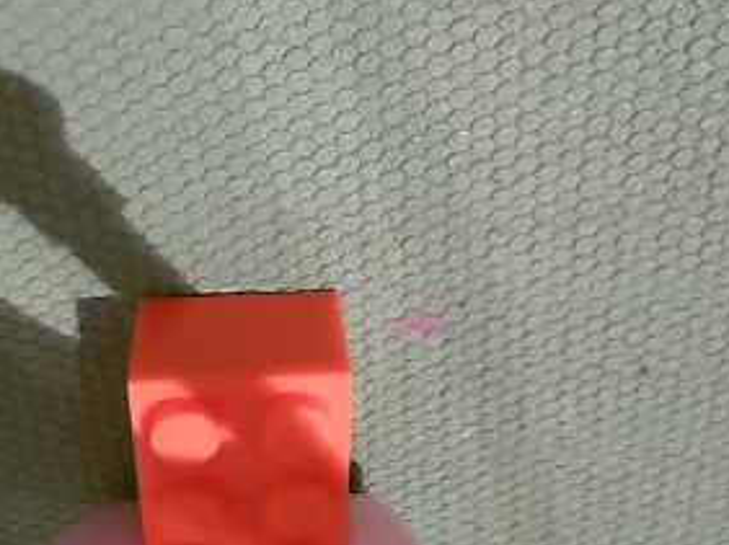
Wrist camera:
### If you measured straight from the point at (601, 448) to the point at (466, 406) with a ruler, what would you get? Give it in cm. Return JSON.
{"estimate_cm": 1.7}

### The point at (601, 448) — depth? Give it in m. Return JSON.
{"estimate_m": 0.108}

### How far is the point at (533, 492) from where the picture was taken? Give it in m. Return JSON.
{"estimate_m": 0.109}

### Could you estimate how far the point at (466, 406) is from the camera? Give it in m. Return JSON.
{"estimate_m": 0.101}

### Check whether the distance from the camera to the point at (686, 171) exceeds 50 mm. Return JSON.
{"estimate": true}

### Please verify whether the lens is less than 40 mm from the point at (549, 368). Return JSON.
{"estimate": false}

